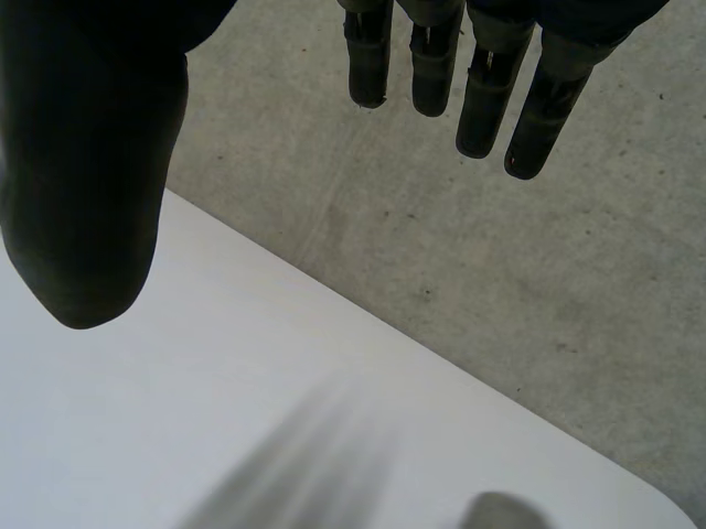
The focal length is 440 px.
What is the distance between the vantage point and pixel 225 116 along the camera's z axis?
74.0 centimetres

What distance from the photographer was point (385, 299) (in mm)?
690

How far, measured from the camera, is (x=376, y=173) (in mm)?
666

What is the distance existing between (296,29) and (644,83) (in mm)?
493

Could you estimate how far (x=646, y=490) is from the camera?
0.576 m

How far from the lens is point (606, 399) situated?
0.602 metres

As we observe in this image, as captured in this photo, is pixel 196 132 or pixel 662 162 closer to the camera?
pixel 662 162

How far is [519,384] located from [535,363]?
0.041 metres

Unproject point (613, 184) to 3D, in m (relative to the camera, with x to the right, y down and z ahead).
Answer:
(0.345, -0.100, 0.562)

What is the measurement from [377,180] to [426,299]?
7.76 inches

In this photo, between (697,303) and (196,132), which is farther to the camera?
(196,132)

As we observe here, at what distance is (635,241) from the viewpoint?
562mm

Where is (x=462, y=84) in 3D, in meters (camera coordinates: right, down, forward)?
(0.159, -0.247, 0.604)

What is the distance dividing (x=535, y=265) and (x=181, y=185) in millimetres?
612

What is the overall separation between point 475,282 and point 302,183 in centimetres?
31.4

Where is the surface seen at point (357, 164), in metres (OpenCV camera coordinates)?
(0.014, -0.149, 0.674)

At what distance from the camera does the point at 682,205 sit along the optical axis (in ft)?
1.770

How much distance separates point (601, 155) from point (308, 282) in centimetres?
45.3

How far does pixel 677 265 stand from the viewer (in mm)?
550

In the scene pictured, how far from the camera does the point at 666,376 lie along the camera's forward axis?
22.53 inches
